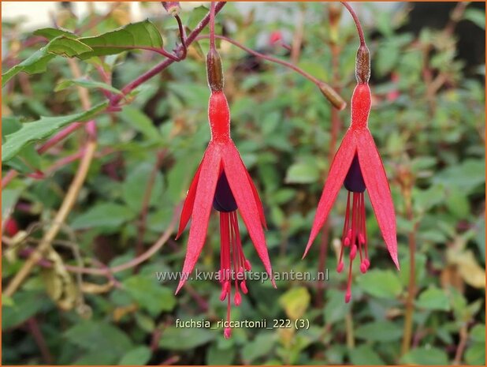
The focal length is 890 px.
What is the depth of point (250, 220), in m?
0.137
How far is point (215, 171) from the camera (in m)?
0.140
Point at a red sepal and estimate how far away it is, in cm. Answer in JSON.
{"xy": [201, 208], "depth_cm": 13.7}
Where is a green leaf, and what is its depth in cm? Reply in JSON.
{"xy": [87, 46], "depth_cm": 14.1}
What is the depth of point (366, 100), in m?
0.152
